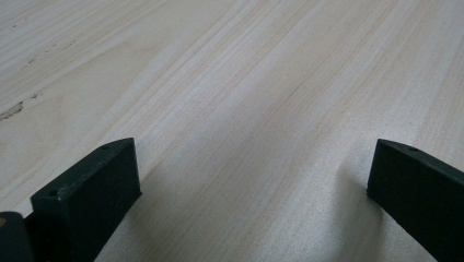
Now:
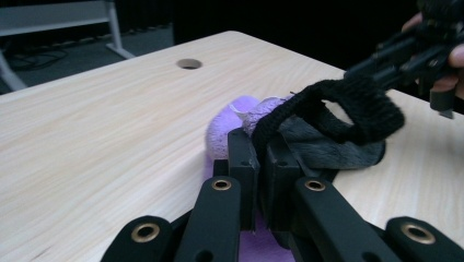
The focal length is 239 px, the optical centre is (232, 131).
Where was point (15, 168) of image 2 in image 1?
out of view
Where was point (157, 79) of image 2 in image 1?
out of view
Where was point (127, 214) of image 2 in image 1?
out of view
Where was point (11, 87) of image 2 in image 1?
out of view
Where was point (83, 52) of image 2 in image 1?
out of view
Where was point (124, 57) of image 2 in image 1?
out of view
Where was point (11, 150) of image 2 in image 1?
out of view
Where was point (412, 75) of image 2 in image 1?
out of view
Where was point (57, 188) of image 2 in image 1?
out of view
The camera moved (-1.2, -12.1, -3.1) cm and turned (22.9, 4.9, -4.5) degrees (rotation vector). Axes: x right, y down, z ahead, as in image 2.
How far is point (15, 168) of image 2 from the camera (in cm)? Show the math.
Match in image 1: out of view, so can't triangulate
Depth ~ 24.0 cm
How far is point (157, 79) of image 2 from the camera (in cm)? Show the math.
Match in image 1: out of view, so can't triangulate
Depth ~ 40.6 cm
